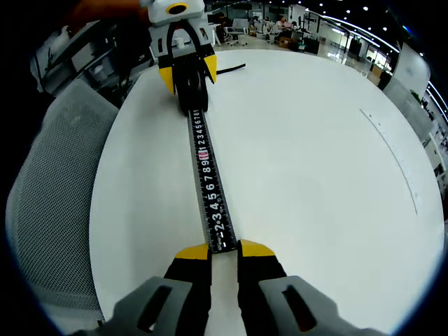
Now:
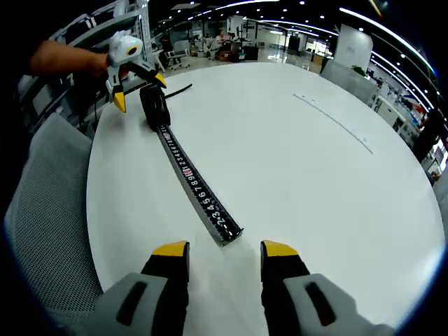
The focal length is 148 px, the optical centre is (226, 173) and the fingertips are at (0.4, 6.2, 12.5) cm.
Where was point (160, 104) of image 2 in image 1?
[197, 82]
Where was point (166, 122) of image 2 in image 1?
[202, 103]
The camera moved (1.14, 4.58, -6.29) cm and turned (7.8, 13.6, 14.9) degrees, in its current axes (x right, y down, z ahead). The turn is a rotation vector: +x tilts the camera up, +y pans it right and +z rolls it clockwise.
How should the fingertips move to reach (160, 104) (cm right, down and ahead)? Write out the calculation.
In image 1: (197, 82)
Lens distortion: too large to triangulate
Depth ≈ 24.1 cm
Right of the camera ≈ -12.6 cm
Down from the camera ≈ -13.1 cm
From the fingertips = (right, down, depth) - fingertips = (-12.6, -13.1, 24.1) - (0.4, 6.2, 12.5) = (-13.0, -19.3, 11.6) cm
Between the fingers? no
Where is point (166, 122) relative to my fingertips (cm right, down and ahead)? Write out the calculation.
In image 1: (202, 103)
Lens distortion: too large to triangulate
Depth ≈ 26.3 cm
Right of the camera ≈ -12.0 cm
Down from the camera ≈ -10.1 cm
From the fingertips = (right, down, depth) - fingertips = (-12.0, -10.1, 26.3) - (0.4, 6.2, 12.5) = (-12.4, -16.3, 13.8) cm
Between the fingers? no
